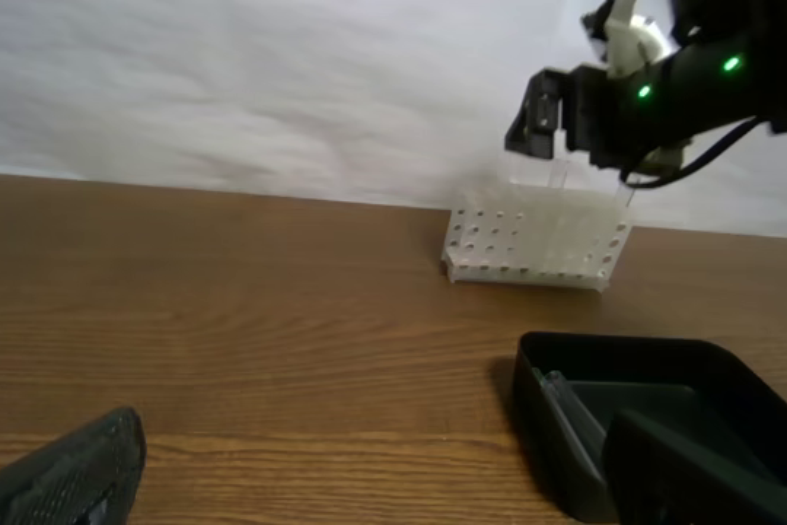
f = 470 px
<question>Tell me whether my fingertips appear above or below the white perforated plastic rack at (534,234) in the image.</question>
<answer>below</answer>
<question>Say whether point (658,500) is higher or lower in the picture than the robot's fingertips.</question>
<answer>lower</answer>
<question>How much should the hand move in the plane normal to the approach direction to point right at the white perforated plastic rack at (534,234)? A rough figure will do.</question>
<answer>15cm right, 11cm down</answer>
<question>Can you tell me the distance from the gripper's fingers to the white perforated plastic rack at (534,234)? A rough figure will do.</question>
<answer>42cm</answer>
